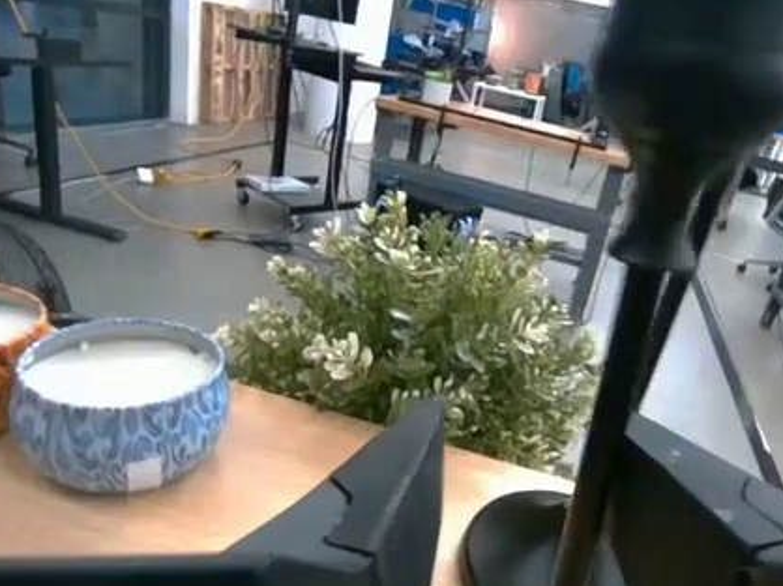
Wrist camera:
If the plant at column 424, row 347 were picked up and set down at the candle holder at column 647, row 263, which way would it have moved across the image: left or right? Right
to bring the plant at column 424, row 347 to the candle holder at column 647, row 263, closer to camera or farther from camera? Closer
